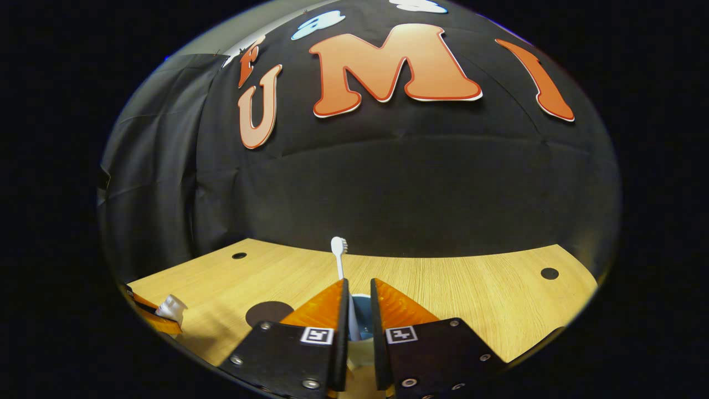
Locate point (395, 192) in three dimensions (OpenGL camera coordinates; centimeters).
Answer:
(8.2, 2.9, -35.7)

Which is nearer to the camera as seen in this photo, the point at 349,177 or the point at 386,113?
the point at 386,113

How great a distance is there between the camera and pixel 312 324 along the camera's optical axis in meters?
0.074

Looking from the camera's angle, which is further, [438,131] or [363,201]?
[363,201]

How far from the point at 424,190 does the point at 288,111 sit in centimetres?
40.7

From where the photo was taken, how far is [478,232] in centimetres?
31.3

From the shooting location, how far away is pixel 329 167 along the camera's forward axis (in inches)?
15.71

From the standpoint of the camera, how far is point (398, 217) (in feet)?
1.234

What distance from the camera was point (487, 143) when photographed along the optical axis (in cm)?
24.4

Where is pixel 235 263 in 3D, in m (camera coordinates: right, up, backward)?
(-0.368, -0.205, -0.423)

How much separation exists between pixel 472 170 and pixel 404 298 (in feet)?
0.960

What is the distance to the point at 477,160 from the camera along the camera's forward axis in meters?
0.266

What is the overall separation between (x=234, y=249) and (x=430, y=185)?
68.5cm

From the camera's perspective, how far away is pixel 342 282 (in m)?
0.140

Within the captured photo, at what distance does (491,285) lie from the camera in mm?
227

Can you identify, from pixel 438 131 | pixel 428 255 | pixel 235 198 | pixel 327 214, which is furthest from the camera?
pixel 235 198

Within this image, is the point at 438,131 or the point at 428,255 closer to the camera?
the point at 438,131

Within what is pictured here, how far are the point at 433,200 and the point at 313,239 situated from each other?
352 millimetres

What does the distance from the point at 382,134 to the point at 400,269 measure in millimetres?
328

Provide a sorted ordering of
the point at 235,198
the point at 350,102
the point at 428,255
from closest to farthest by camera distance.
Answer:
the point at 350,102 < the point at 428,255 < the point at 235,198

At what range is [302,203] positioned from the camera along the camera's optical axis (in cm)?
47.2

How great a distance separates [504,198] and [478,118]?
186 mm

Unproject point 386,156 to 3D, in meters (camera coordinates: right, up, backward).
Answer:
(0.062, 0.108, -0.337)
